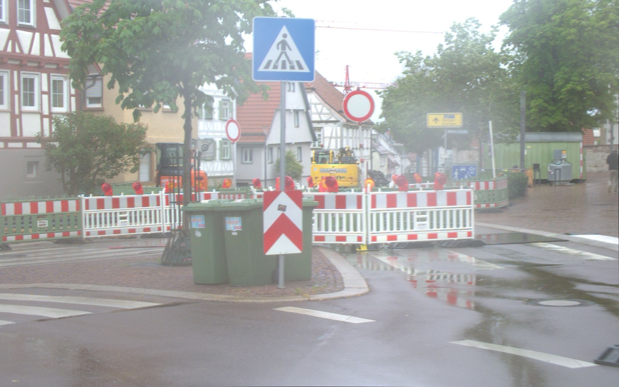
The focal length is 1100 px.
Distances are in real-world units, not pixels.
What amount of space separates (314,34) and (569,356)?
6092 mm

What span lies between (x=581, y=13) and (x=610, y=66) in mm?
3472

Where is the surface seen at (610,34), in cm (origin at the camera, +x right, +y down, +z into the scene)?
(1581, -807, 5765)

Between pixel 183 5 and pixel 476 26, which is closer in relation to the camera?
pixel 183 5

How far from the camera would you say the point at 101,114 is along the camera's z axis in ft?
113

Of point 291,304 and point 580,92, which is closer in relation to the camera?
point 291,304

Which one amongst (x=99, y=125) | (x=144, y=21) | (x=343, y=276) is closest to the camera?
(x=343, y=276)

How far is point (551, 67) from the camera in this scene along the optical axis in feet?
198

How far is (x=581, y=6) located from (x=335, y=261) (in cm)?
5223

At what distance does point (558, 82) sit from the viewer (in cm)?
6172

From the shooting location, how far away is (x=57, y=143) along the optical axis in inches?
1392

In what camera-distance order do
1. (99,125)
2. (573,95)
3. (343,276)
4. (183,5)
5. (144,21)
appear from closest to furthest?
(343,276) < (183,5) < (144,21) < (99,125) < (573,95)

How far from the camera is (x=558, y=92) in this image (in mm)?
59651

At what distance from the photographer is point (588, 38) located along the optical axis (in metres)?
57.6

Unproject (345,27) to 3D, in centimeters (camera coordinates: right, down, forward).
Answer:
(44, -188, 1289)

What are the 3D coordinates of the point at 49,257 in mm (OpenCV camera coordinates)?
(-4750, 1244, 20310)

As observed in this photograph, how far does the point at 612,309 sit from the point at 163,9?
10.9 m

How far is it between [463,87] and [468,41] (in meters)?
2.01

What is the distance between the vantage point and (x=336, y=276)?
1296 cm

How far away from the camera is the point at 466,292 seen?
66.9 feet

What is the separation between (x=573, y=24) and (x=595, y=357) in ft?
185

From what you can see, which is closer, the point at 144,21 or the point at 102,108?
the point at 144,21

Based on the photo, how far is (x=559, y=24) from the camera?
192 ft
